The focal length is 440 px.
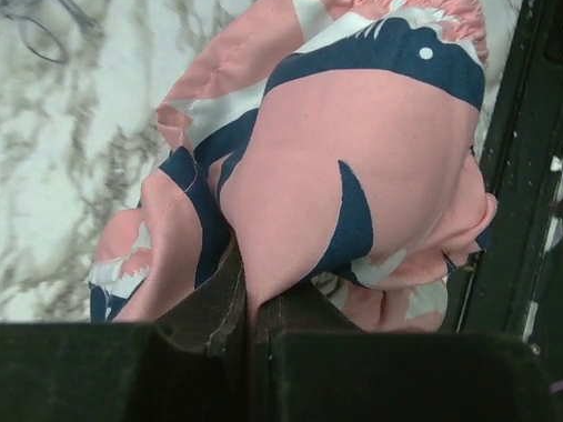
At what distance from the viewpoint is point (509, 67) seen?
0.495 m

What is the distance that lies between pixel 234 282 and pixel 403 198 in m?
0.046

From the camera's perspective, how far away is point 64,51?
54.1 cm

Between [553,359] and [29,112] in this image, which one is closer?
[553,359]

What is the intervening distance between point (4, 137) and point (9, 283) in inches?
7.09

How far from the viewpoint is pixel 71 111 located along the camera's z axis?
532 mm

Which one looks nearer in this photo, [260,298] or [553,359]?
[260,298]

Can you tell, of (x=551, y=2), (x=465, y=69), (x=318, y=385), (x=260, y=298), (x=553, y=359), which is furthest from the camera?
(x=551, y=2)

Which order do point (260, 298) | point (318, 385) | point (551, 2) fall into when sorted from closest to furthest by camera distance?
point (318, 385)
point (260, 298)
point (551, 2)

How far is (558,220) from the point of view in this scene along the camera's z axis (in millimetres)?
471

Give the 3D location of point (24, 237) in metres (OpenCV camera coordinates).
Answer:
(-0.307, 0.031, 0.520)

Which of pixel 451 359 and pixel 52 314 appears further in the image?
pixel 52 314

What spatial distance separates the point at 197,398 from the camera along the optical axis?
50mm

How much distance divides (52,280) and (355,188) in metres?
0.506

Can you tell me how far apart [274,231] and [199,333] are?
37mm

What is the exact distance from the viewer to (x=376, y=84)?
0.111 metres

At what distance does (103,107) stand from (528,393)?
56.8 cm

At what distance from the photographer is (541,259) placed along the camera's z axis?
1.540 feet

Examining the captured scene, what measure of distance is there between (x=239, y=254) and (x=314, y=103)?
0.046 m

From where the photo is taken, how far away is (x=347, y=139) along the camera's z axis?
0.353 feet

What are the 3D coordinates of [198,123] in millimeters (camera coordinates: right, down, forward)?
(-30, -32, 156)

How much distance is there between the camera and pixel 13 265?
51.8 cm

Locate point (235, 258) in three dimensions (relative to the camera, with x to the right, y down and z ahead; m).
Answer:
(-0.013, 0.013, 0.121)
